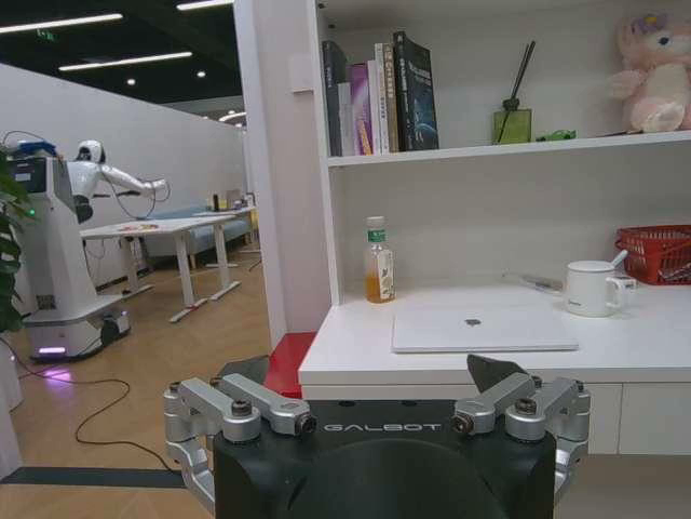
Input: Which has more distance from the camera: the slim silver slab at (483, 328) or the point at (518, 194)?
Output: point at (518, 194)
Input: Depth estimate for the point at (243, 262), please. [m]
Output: 5.510
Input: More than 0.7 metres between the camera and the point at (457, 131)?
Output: Yes.
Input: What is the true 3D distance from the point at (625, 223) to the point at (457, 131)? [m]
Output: 0.509
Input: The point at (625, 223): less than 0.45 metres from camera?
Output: No.
